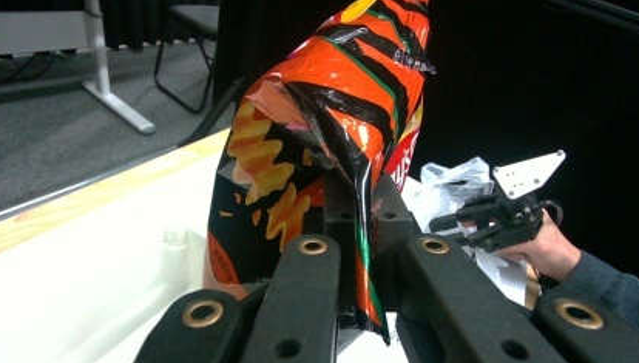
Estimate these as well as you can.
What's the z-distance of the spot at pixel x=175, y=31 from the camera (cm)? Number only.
236.7
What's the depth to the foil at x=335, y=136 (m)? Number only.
0.086
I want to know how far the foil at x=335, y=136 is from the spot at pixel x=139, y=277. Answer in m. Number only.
0.295
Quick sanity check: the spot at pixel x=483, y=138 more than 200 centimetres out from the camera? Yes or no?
No.
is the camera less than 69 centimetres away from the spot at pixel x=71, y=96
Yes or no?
No.
